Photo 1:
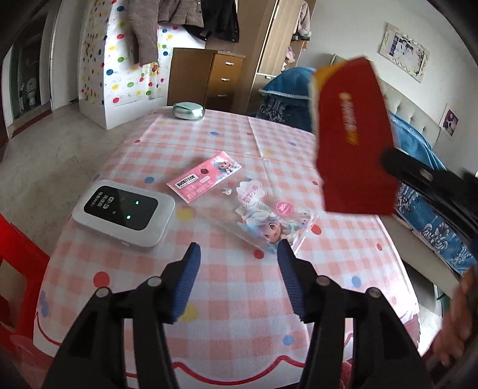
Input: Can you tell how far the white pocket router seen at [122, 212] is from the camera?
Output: Roughly 5.2 inches from the viewpoint.
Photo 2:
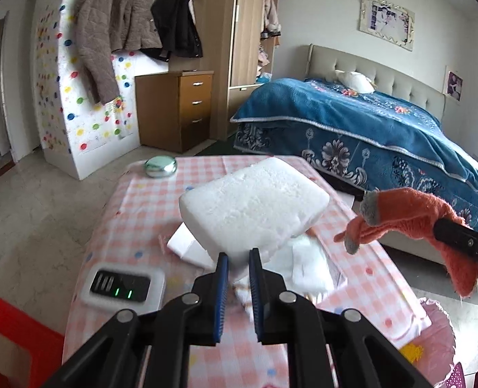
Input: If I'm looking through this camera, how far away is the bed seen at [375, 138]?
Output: 19.4 inches from the camera.
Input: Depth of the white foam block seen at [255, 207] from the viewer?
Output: The depth is 5.6 inches.
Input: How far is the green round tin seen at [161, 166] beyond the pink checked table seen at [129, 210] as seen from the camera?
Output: By about 3.1 inches.
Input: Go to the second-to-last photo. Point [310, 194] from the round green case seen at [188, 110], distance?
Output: That's roughly 10.5 inches.
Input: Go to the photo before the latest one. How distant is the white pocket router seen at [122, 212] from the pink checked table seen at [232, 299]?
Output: Approximately 4.4 inches.
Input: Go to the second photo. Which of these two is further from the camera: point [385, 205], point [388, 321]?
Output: Point [388, 321].
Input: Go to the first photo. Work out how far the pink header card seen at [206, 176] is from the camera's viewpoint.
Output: Roughly 8.4 inches from the viewpoint.
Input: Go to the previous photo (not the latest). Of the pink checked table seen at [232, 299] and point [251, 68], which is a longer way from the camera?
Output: Point [251, 68] is the farther one.
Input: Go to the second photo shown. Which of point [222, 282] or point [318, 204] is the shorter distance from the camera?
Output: Pretty sure it's point [222, 282].
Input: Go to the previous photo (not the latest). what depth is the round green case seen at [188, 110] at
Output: Depth: 12.4 inches.
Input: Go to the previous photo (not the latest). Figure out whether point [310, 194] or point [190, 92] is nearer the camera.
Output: Point [310, 194] is the nearer one.
